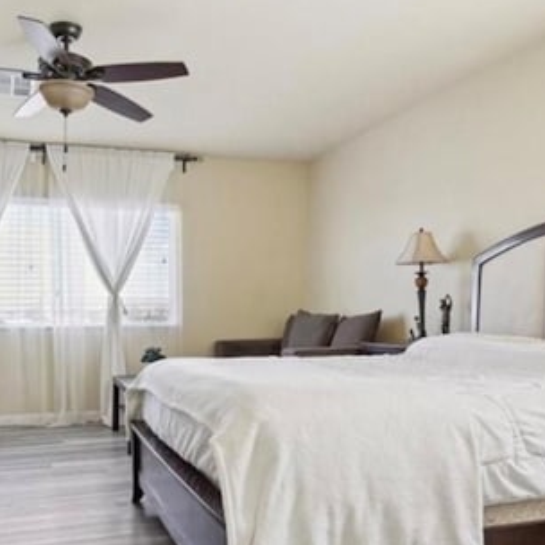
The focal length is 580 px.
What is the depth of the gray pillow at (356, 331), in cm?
445.7
